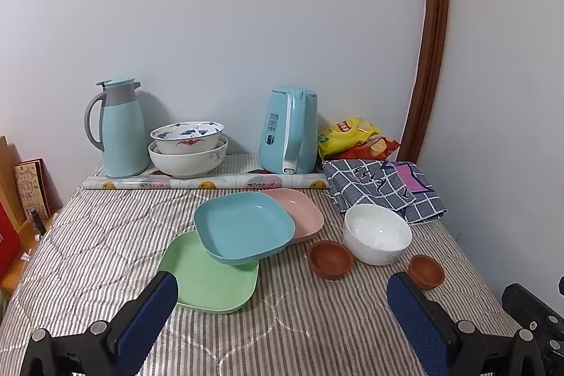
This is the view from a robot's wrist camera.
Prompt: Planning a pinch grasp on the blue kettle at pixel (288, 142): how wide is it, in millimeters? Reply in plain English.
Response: The real-world width of the blue kettle at pixel (288, 142) is close to 128 millimeters.

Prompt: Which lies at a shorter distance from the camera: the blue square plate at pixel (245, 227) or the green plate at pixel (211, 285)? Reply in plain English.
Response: Between the green plate at pixel (211, 285) and the blue square plate at pixel (245, 227), the nearer to the camera turns out to be the green plate.

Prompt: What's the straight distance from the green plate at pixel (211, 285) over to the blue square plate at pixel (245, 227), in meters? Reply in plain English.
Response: Between the green plate at pixel (211, 285) and the blue square plate at pixel (245, 227), the distance is 0.108 meters.

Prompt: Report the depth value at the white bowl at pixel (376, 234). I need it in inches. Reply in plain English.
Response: In camera coordinates, the white bowl at pixel (376, 234) has a depth of 17.1 inches.

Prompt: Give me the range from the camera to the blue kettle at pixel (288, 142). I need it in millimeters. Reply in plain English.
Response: From where the picture was taken, the blue kettle at pixel (288, 142) is about 500 millimeters away.

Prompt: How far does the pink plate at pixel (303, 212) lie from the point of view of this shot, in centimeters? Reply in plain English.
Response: The camera sees the pink plate at pixel (303, 212) at a depth of 48.7 centimeters.

